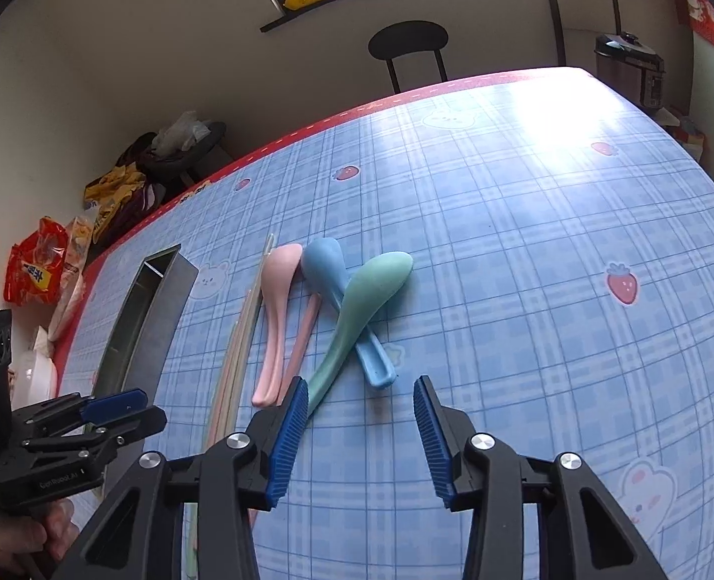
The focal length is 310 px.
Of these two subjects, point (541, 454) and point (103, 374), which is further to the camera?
point (103, 374)

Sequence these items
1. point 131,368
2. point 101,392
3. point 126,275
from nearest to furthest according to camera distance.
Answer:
1. point 131,368
2. point 101,392
3. point 126,275

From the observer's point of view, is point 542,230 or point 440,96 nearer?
point 542,230

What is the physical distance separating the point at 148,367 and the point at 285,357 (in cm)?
16.1

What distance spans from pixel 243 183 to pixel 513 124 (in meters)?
0.36

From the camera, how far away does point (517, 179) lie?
0.22 m

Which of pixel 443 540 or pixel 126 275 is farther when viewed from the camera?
pixel 126 275

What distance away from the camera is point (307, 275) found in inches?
9.10

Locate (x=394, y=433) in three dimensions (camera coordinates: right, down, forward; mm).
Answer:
(21, 79, 156)

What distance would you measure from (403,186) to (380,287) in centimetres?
12.0

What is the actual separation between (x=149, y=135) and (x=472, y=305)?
134.8 cm

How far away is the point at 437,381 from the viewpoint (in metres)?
0.16

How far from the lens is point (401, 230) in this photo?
23.5cm

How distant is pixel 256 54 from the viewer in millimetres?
817

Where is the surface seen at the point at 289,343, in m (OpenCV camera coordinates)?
(-0.049, 0.038, 0.217)

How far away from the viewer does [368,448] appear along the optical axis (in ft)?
0.51

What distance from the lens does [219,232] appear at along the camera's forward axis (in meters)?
0.35

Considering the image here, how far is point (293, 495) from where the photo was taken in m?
0.15

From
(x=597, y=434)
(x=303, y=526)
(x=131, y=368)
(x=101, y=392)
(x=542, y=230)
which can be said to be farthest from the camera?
(x=101, y=392)

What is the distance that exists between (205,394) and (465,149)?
0.32 meters

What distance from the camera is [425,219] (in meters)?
0.23

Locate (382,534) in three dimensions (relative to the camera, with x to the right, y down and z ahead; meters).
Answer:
(0.013, 0.130, 0.125)

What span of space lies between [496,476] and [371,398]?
0.12m
